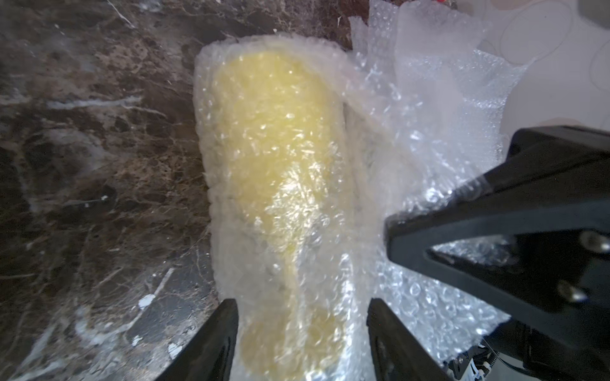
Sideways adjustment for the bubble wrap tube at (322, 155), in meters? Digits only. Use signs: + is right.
0.012
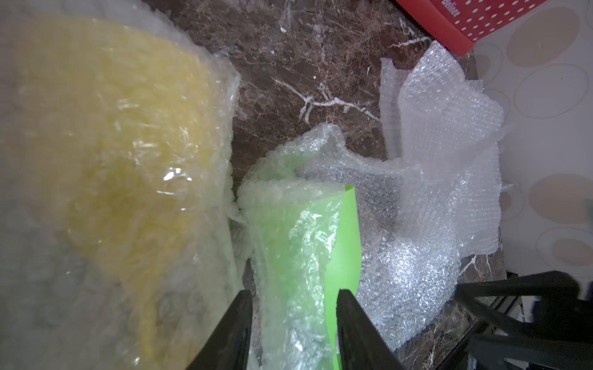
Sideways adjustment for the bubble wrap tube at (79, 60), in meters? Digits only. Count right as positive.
-0.079
